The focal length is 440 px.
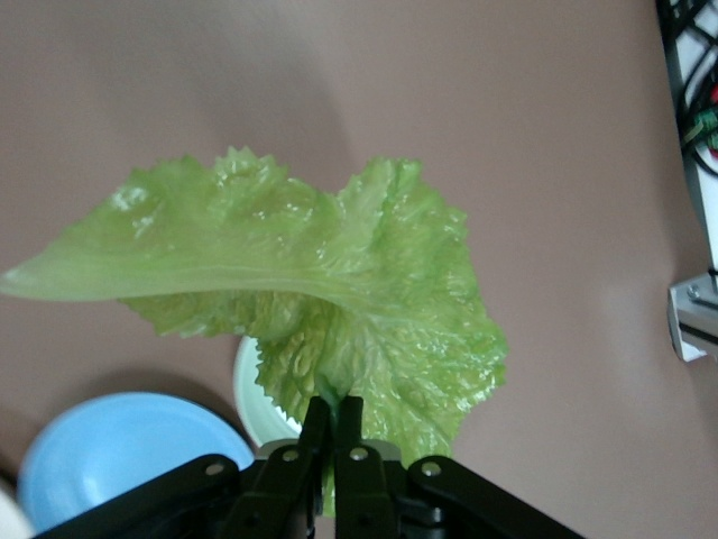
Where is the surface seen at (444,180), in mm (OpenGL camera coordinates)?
(70, 80, -372)

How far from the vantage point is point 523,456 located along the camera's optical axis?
0.435 meters

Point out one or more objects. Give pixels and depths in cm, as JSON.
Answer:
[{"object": "lettuce", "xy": [337, 303], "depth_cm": 13.9}]

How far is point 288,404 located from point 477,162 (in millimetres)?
286

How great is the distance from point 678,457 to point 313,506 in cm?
50.0

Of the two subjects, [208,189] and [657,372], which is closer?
[208,189]

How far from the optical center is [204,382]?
38.5 cm

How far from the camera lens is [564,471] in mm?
445

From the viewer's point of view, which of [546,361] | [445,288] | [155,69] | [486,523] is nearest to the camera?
[486,523]

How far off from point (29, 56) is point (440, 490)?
0.399 meters

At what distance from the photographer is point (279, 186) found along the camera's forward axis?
0.434ft

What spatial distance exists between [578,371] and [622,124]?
23.1cm

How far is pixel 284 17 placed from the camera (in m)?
0.333

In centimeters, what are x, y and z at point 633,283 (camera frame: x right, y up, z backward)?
(25.8, -0.9, -41.1)

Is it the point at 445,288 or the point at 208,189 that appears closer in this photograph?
the point at 208,189

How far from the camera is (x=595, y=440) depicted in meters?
0.441

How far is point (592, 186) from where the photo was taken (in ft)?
1.271

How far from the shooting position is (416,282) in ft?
0.476
